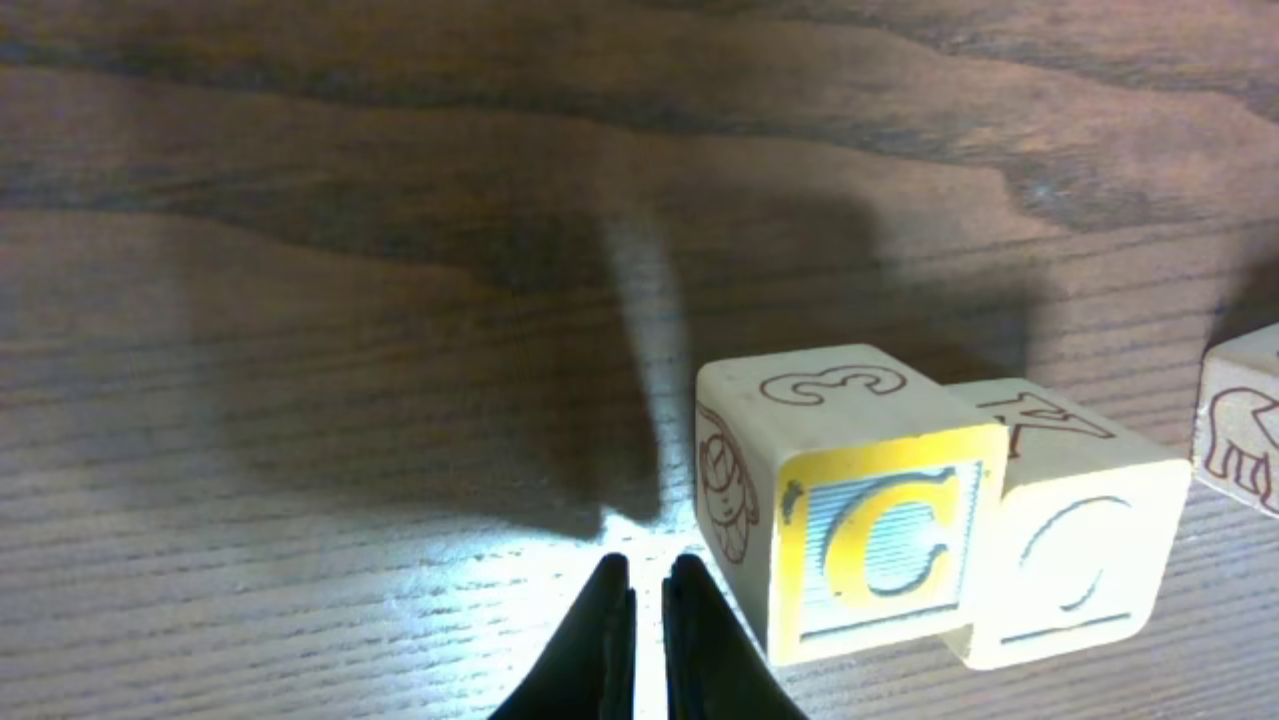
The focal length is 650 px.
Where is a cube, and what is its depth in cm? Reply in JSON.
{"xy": [850, 459], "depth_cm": 7.3}
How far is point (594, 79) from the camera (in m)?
0.081
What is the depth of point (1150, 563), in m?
0.089
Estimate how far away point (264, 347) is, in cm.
8.3
